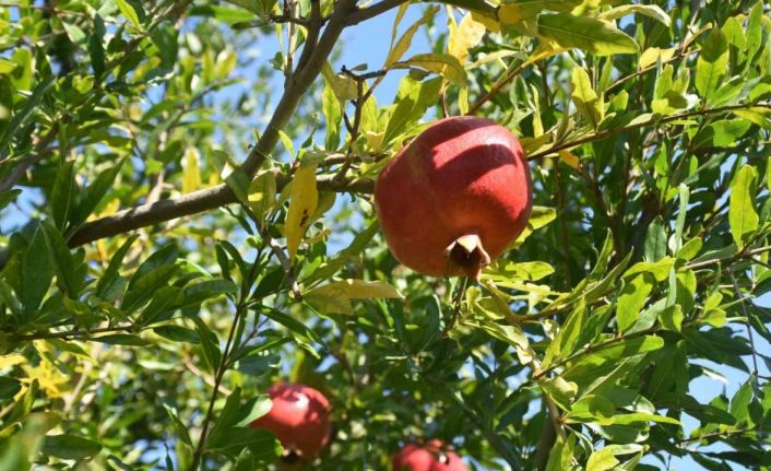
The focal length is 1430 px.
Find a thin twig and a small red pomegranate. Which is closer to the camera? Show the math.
Thin twig: at (746, 324), depth ≈ 87.5 cm
Small red pomegranate: at (453, 197), depth ≈ 77.1 cm
Depths: 77.1 < 87.5
Closer: small red pomegranate
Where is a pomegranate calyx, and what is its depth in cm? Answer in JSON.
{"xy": [467, 256], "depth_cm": 79.1}
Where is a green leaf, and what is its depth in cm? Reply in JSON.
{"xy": [585, 34], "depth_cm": 78.0}
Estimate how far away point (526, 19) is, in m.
0.771
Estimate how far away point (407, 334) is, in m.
1.097
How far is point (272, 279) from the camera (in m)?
0.940
